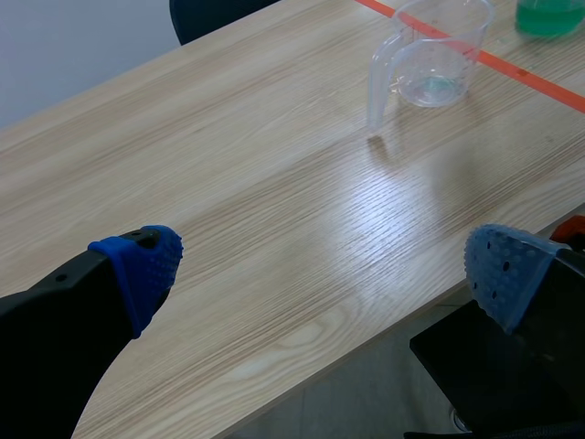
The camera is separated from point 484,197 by 318 mm.
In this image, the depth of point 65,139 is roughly 517 mm.
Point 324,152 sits 393 mm from the camera.
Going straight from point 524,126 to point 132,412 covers 436 mm.
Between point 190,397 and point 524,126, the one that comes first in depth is point 190,397.
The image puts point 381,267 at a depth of 299 mm.
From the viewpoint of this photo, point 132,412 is 270 mm away.
